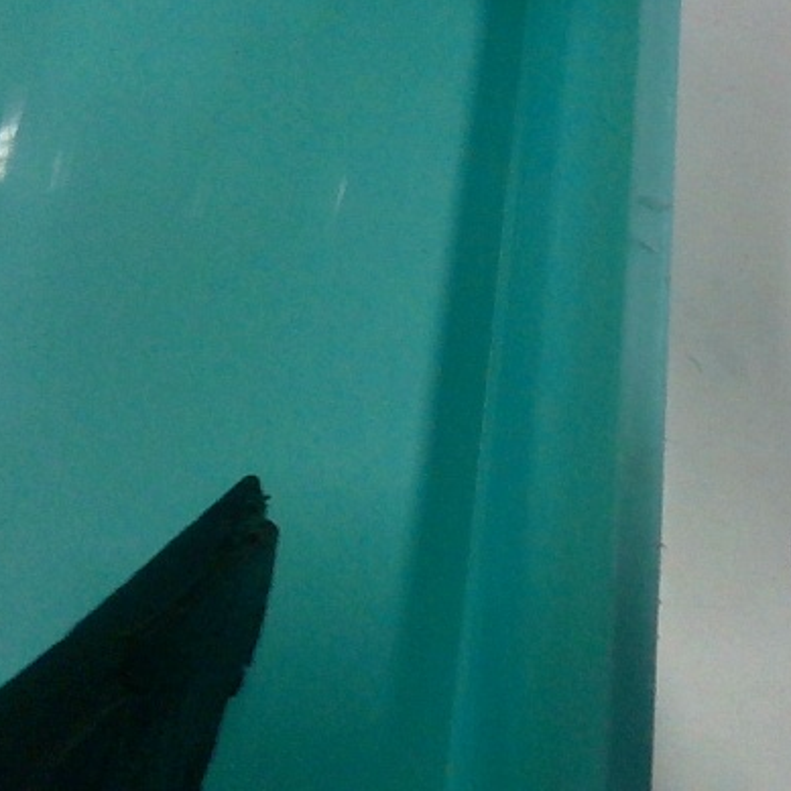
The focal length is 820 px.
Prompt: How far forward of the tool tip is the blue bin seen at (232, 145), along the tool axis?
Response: about 3.9 in

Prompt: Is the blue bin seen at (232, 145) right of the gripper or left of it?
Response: left

